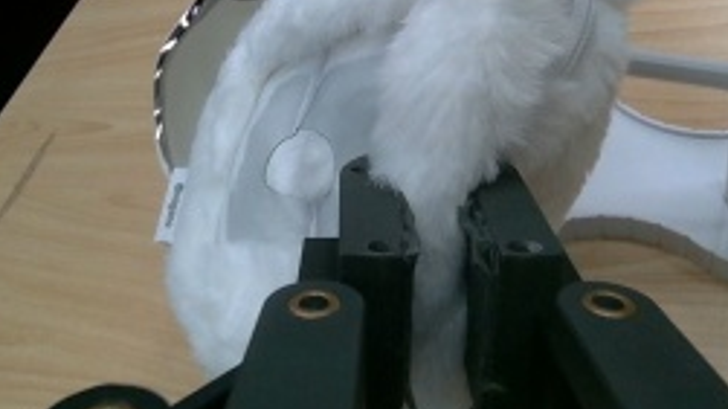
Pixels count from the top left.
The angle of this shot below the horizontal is 51°.
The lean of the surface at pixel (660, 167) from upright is 90°.
